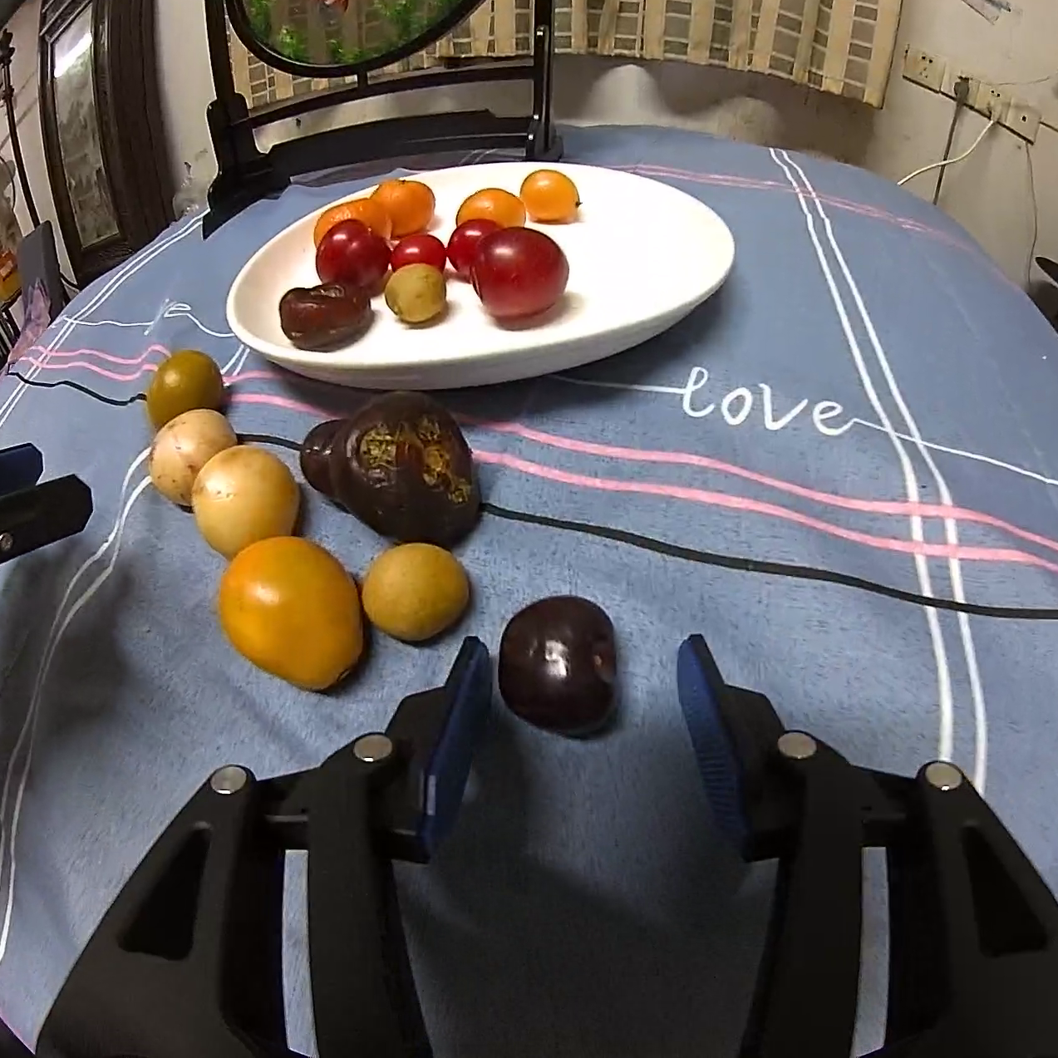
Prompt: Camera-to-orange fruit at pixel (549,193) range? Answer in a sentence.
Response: The distance from the camera to the orange fruit at pixel (549,193) is 26.5 centimeters.

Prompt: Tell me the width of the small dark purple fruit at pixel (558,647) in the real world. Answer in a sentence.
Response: Edge to edge, the small dark purple fruit at pixel (558,647) spans 2.7 centimeters.

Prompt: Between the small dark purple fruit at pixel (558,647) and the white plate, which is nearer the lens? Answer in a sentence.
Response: The white plate and the small dark purple fruit at pixel (558,647) differ in depth, and the closer of them is the small dark purple fruit.

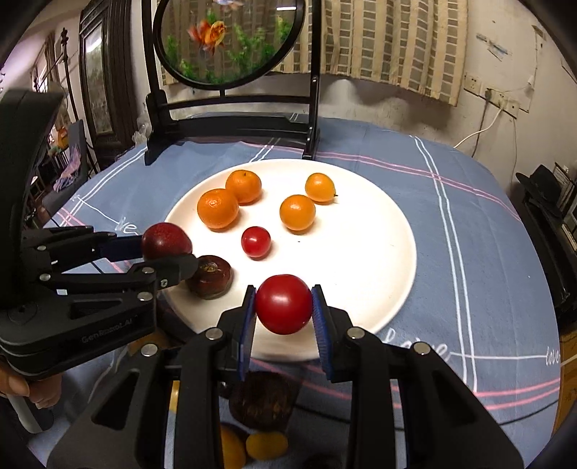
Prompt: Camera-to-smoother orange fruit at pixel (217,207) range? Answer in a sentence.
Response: The distance from the camera to the smoother orange fruit at pixel (217,207) is 22.0 centimeters.

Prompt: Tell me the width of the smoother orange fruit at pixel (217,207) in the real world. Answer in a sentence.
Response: Edge to edge, the smoother orange fruit at pixel (217,207) spans 4.4 centimeters.

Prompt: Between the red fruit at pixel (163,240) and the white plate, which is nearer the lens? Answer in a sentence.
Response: The white plate and the red fruit at pixel (163,240) differ in depth, and the closer of them is the red fruit.

